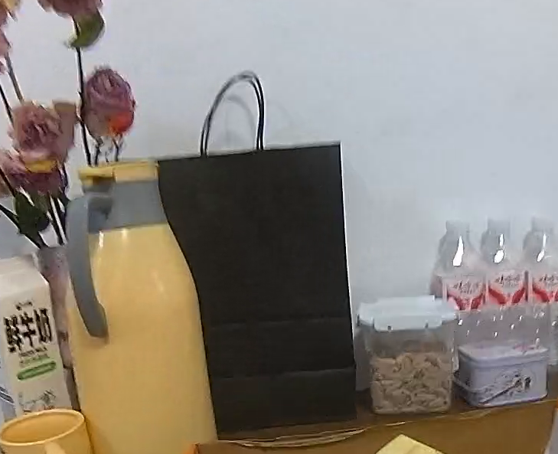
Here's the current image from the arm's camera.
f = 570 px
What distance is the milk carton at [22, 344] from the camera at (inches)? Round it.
23
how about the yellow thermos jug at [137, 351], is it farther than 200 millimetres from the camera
Yes
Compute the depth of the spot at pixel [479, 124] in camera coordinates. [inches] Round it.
30
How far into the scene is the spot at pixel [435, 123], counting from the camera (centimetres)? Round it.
76
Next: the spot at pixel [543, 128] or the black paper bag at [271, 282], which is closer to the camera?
black paper bag at [271, 282]
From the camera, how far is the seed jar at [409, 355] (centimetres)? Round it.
64
